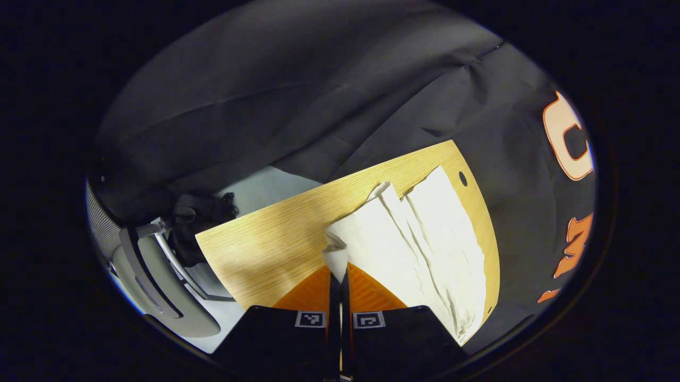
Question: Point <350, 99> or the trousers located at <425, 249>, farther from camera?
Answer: point <350, 99>

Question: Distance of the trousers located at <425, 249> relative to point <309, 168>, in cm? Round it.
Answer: 78 cm

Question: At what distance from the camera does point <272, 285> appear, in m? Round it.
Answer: 0.15 m

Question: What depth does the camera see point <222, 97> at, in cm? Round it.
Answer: 27 cm

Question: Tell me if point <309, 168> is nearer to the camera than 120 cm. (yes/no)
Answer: yes

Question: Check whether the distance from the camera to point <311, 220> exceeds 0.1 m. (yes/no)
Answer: yes

